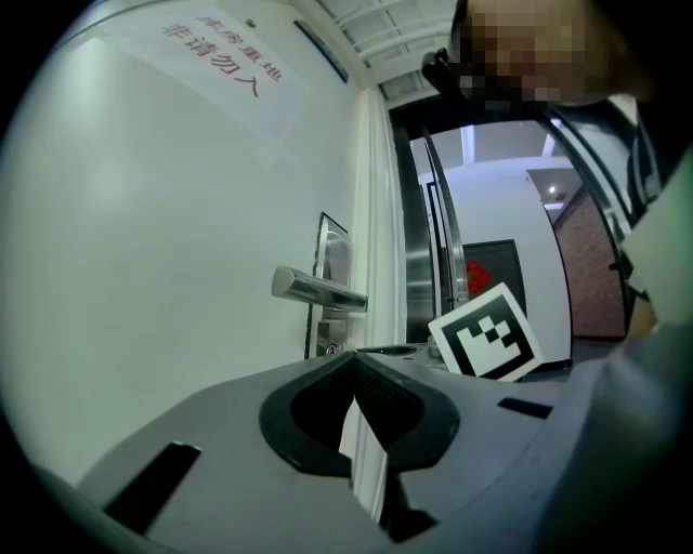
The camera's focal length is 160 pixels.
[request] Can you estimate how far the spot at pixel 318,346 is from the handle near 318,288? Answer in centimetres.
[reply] Around 11.2 centimetres, point to point.
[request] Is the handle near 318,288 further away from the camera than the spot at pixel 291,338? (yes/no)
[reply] No
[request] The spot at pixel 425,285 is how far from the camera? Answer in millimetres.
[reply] It's roughly 559 millimetres from the lens.
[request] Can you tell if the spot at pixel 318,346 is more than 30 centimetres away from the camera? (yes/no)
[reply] No
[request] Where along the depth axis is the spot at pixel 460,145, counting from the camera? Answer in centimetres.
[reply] The camera is 268.8 centimetres from the spot at pixel 460,145.
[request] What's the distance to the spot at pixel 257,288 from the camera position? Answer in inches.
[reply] 5.7 inches or so.
